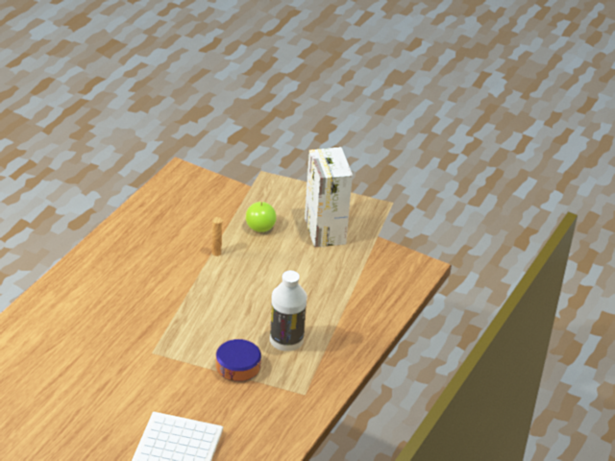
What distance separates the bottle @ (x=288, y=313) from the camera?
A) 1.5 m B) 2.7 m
B) 2.7 m

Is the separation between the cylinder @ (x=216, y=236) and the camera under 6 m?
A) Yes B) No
A) Yes

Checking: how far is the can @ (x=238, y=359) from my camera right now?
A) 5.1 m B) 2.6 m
B) 2.6 m

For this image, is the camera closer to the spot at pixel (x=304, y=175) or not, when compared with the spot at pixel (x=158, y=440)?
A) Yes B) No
B) No

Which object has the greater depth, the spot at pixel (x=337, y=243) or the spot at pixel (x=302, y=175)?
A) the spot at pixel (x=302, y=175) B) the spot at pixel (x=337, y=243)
A) the spot at pixel (x=302, y=175)

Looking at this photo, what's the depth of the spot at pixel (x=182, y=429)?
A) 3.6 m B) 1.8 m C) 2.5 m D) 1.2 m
C) 2.5 m

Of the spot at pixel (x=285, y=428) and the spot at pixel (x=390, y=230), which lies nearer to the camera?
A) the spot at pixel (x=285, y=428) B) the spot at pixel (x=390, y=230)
A) the spot at pixel (x=285, y=428)

